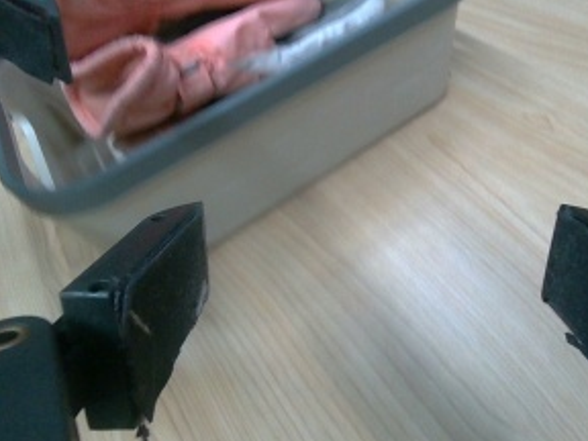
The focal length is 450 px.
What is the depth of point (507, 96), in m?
0.298
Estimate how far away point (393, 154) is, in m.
0.284
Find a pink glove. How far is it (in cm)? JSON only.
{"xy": [143, 82], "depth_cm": 21.8}
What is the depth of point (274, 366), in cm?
21.4
